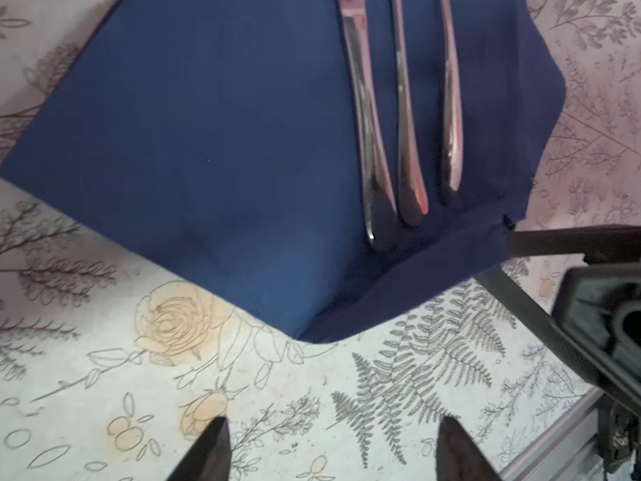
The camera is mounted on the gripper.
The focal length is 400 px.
How far must the fingertips go to be at the utensils at pixel <400, 49>?
14.3 centimetres
